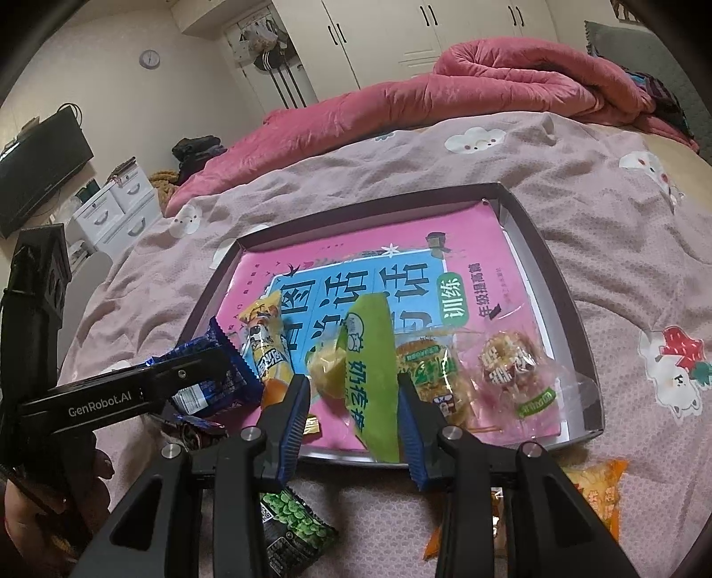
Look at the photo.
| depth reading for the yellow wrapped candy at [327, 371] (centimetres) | 13.9 |
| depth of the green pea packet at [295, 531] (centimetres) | 11.3 |
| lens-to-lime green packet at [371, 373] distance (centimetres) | 11.4 |
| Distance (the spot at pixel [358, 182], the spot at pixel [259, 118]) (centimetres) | 333.5 |
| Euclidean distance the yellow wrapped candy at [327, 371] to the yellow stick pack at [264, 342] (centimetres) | 5.7 |
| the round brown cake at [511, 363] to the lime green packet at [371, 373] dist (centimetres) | 6.5 |
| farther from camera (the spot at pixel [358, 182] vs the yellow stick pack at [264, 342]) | spot at pixel [358, 182] |
